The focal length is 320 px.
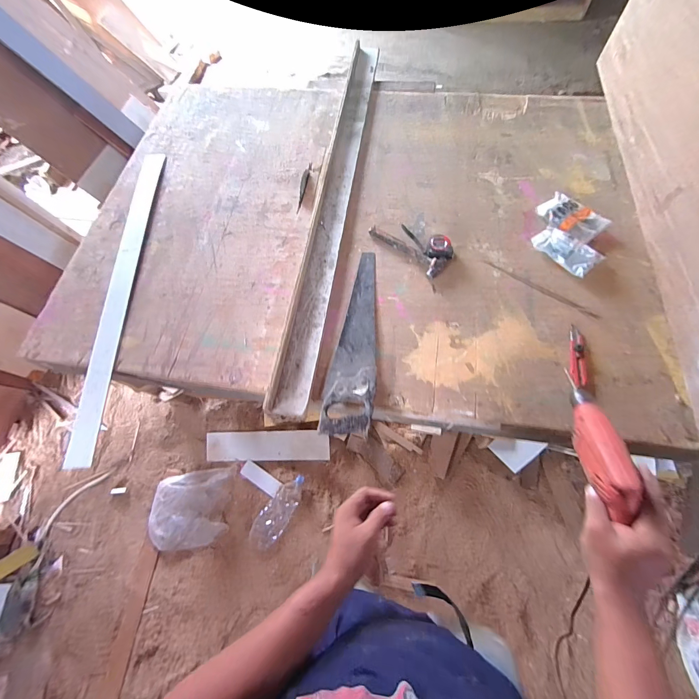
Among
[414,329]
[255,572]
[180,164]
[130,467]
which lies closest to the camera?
[414,329]

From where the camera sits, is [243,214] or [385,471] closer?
[243,214]

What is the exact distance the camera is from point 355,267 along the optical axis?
36.01 inches

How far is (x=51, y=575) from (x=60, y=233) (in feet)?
5.784

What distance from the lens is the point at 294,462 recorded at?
148.6cm

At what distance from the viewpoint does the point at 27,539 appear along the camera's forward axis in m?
1.466

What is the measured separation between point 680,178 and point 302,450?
154.4 centimetres

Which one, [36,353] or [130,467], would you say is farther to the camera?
[130,467]

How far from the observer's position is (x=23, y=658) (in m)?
1.305

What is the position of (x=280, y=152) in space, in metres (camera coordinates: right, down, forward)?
(-0.248, -0.709, 1.154)

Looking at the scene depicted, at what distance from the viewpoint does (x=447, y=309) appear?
2.790 ft

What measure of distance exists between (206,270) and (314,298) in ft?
1.156

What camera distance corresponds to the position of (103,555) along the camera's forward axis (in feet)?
4.621

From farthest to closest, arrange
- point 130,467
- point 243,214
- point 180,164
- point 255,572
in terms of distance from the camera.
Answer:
point 130,467
point 255,572
point 180,164
point 243,214

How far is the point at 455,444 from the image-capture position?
1431mm

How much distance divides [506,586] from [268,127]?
6.625 ft

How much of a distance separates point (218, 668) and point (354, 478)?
1123 millimetres

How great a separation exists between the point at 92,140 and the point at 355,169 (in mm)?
1869

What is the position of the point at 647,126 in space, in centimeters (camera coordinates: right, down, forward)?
(90.0, -67.3, 96.8)

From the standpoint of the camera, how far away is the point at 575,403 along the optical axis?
1.819 feet

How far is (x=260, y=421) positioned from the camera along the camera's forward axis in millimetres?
1508

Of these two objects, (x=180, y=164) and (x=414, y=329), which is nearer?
(x=414, y=329)

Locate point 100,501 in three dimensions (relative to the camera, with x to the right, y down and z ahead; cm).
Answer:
(-116.0, 70.6, 149.0)
